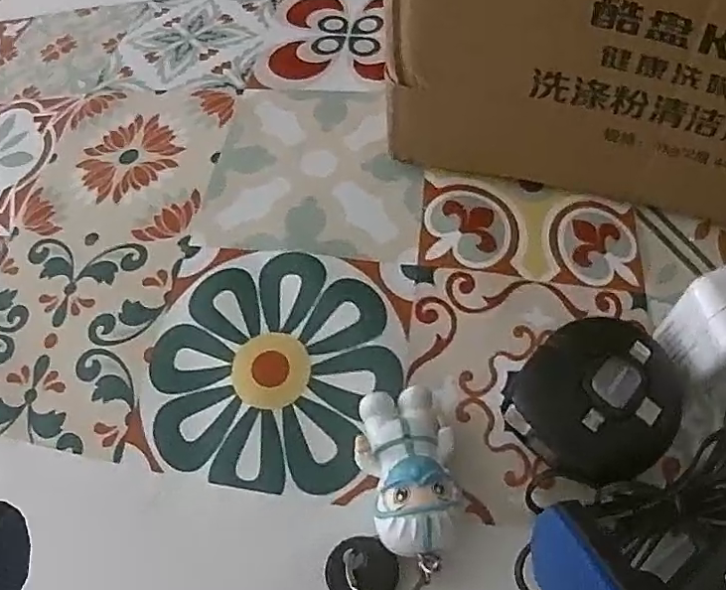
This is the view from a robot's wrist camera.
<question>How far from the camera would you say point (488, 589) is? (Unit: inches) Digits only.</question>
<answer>6.6</answer>
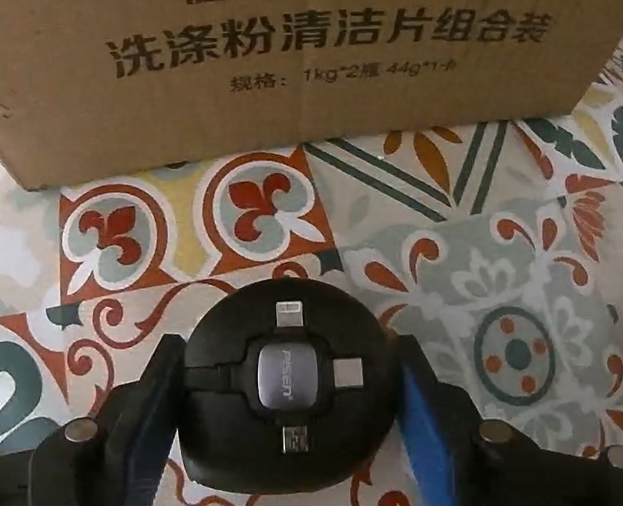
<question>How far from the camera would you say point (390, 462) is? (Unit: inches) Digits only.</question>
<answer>4.5</answer>
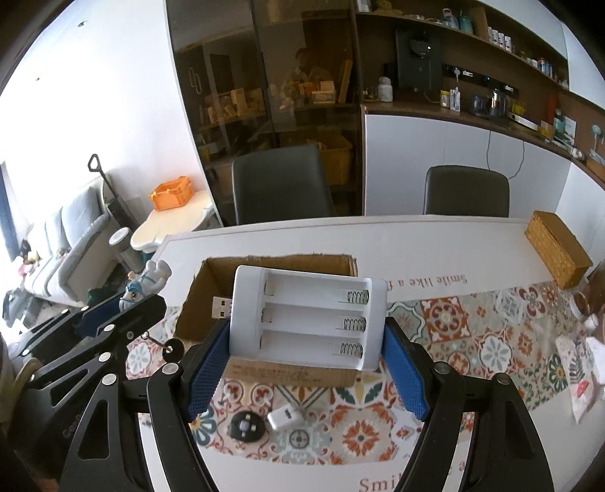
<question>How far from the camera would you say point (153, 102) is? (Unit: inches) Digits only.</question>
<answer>42.0</answer>
